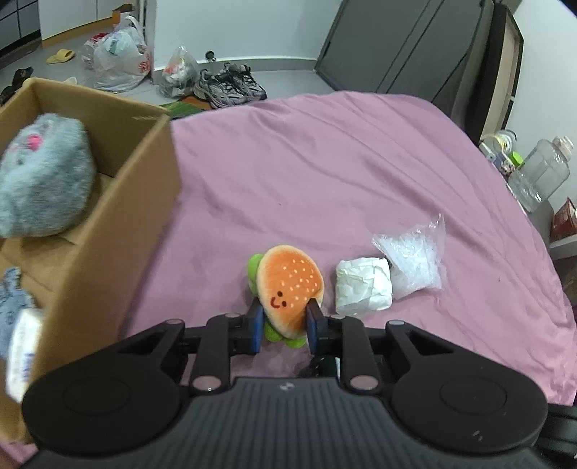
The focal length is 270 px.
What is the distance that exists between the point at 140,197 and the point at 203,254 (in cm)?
7.4

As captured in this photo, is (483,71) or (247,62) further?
(247,62)

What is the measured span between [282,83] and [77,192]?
124.2 cm

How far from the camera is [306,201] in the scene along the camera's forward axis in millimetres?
236

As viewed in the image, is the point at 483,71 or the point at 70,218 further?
the point at 483,71

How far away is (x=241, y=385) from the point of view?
5.9 centimetres

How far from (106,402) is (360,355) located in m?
0.071

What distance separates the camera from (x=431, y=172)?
303 millimetres

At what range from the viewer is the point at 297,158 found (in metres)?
0.256

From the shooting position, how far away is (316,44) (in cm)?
114.7

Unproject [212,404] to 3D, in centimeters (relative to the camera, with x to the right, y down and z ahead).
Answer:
(-1.7, 3.7, 5.2)

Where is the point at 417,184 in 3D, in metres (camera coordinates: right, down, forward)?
(0.150, -0.064, 0.275)

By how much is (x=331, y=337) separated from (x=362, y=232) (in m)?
0.152

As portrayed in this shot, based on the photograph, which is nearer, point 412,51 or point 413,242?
point 413,242

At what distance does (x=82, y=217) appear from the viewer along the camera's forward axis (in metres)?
0.170

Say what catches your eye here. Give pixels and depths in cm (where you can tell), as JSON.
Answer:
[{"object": "cardboard box", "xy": [108, 224], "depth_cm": 10.7}, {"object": "pink bedsheet", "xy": [325, 173], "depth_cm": 25.6}, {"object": "burger plush", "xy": [290, 289], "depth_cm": 14.0}, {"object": "grey fluffy plush", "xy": [43, 180]}]

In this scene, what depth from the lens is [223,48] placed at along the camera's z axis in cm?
95.4

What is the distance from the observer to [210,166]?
229 millimetres
